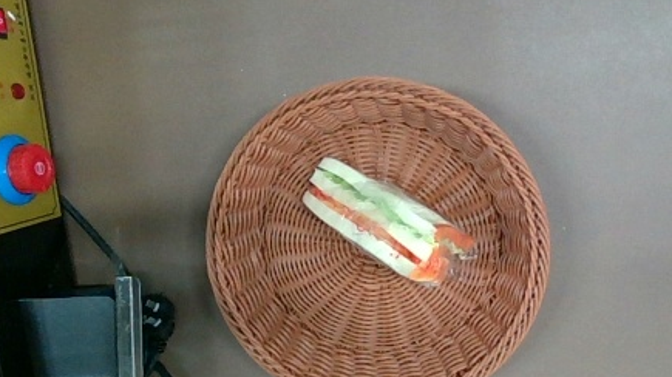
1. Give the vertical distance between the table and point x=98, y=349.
approx. 5.6 cm
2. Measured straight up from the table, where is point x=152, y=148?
approx. 0.0 cm
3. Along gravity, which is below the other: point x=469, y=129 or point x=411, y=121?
point x=411, y=121
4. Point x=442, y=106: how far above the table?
approx. 5.8 cm
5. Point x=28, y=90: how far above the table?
approx. 2.8 cm
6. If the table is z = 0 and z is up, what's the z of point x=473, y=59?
approx. 0.0 cm
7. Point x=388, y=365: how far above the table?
approx. 2.0 cm
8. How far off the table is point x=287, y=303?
approx. 1.5 cm
